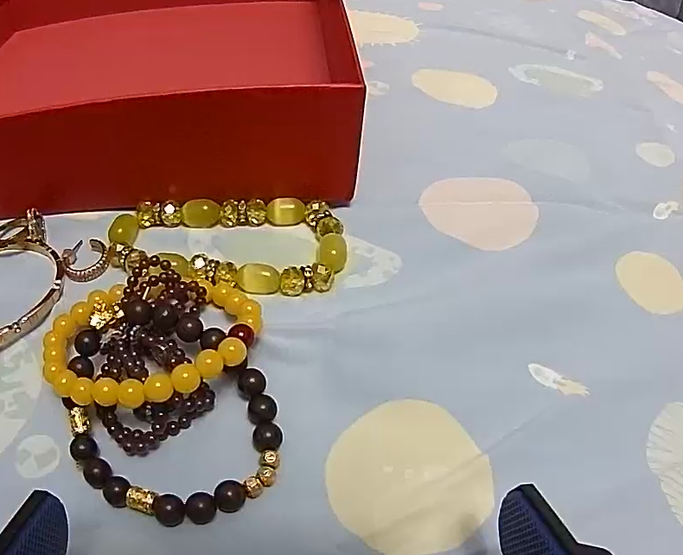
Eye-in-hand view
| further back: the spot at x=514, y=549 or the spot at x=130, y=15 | the spot at x=130, y=15 |
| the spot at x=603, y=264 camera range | 20 centimetres |
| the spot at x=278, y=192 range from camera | 20 centimetres |
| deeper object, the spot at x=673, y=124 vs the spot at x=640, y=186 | the spot at x=673, y=124 |
